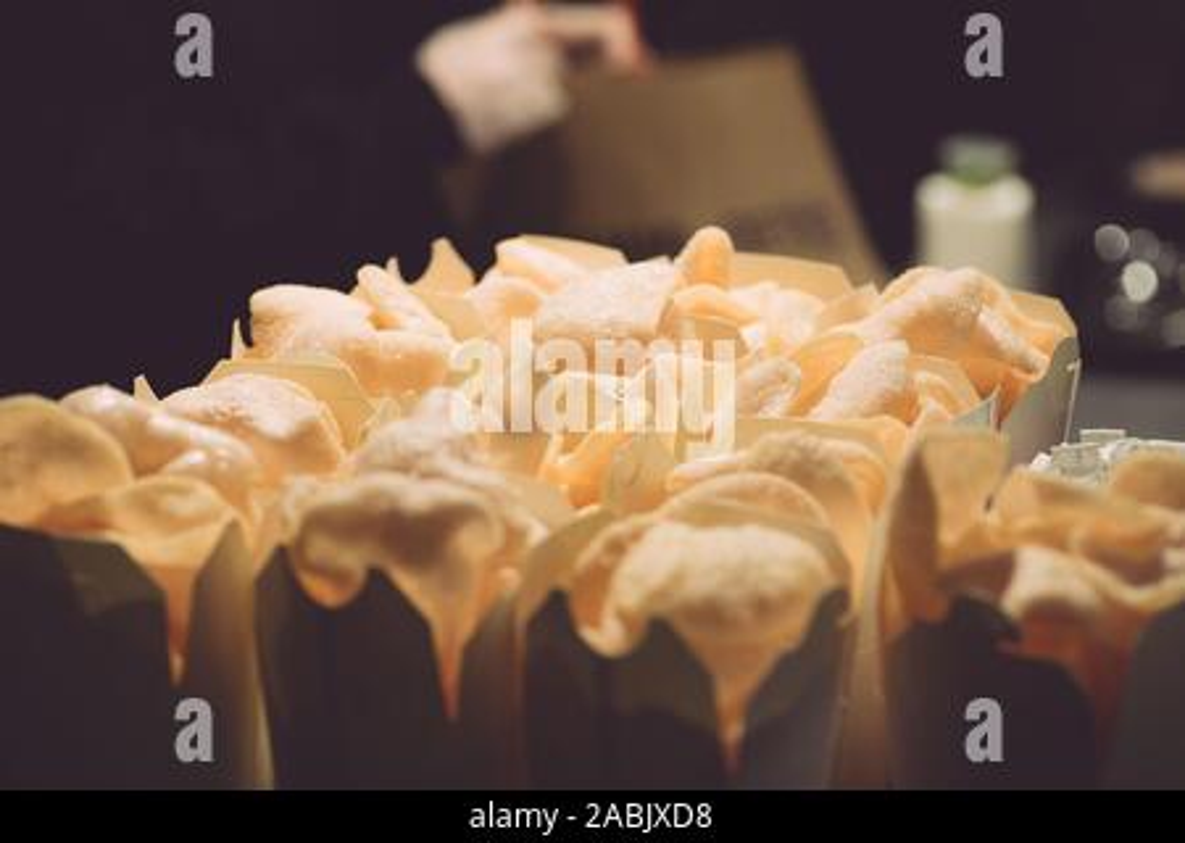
I'm wondering whether the shrimp chip at <712, 599> is less wide than 100 mm.
Yes.
I'm wondering whether the white plastic bottle is less wide than 100 mm.
Yes.
Not the pixel distance, the real one: how far is the golden orange chip at <409, 554> from the shrimp chip at <712, 599>? No need to be exact.
Approximately 82 mm.
which is nearer, the golden orange chip at <409, 554> or the white plastic bottle
The golden orange chip.
